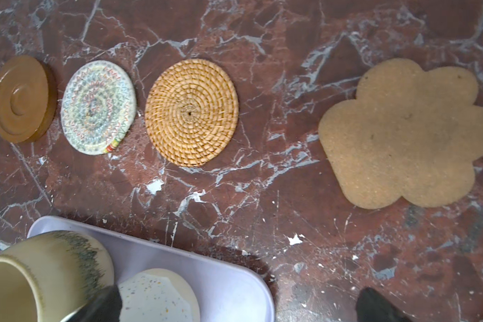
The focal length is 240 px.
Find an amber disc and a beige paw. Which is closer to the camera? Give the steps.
Amber disc: pixel (24, 99), depth ≈ 31.8 cm
Beige paw: pixel (410, 132), depth ≈ 19.5 cm
Depths: 19.5 < 31.8
Answer: beige paw
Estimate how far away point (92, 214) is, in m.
0.29
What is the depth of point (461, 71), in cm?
18.7
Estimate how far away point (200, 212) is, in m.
0.25
